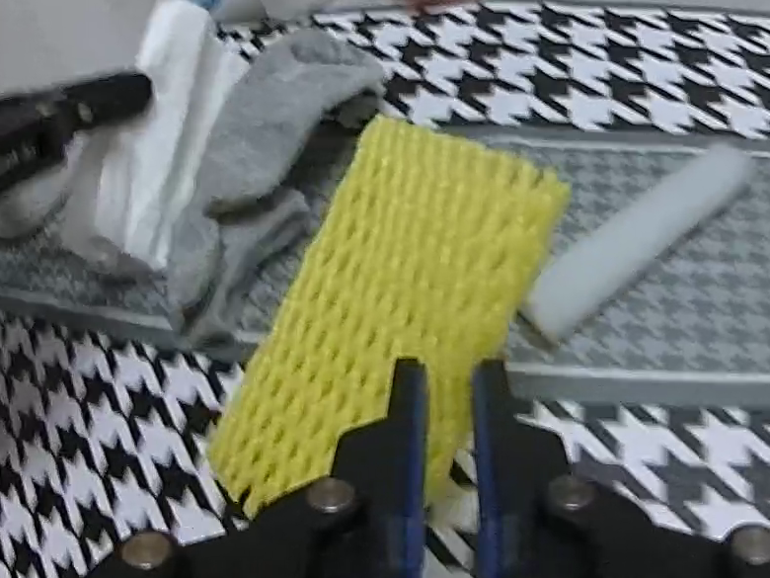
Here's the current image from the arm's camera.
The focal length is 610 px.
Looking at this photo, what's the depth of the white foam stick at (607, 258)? 18.7 cm
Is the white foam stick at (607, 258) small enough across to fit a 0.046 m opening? Yes
